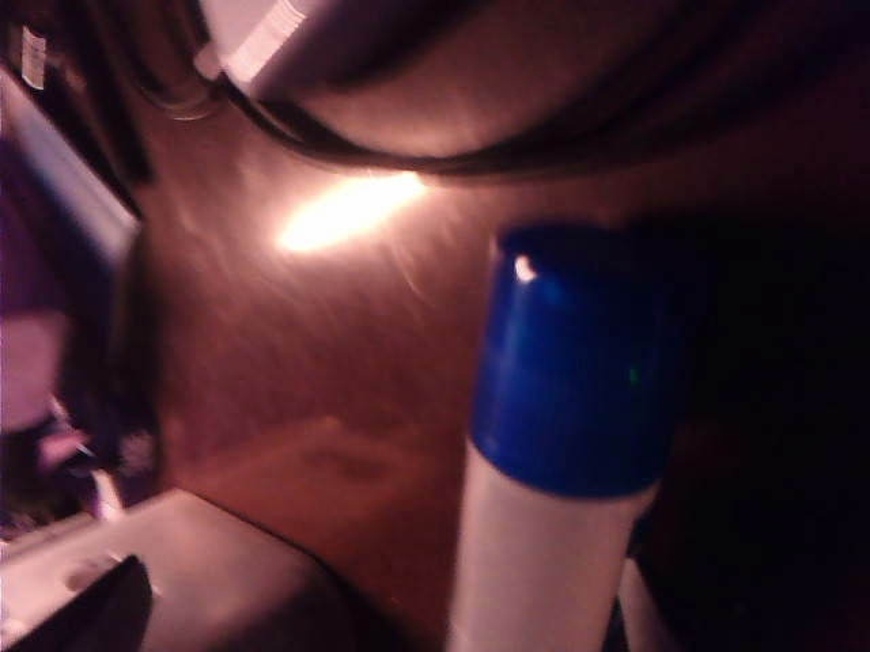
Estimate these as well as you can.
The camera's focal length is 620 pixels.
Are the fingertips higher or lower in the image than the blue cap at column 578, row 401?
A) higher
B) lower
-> B) lower
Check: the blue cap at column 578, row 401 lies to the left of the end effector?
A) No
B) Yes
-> A) No
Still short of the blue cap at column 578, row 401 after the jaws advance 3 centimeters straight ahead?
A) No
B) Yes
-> A) No
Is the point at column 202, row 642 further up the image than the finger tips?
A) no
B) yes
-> A) no
